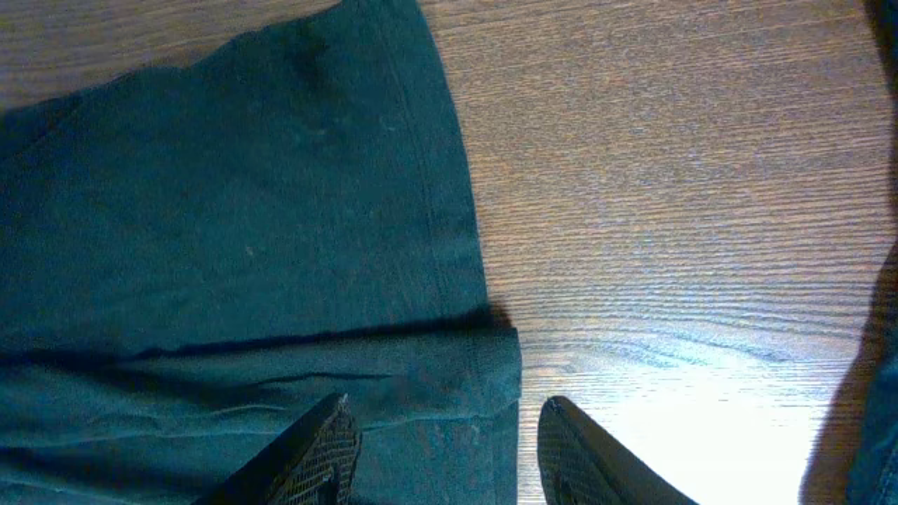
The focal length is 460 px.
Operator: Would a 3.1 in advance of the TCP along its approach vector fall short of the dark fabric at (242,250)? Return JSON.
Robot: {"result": true}
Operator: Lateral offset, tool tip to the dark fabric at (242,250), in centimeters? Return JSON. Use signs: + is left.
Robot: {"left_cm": 11.0}
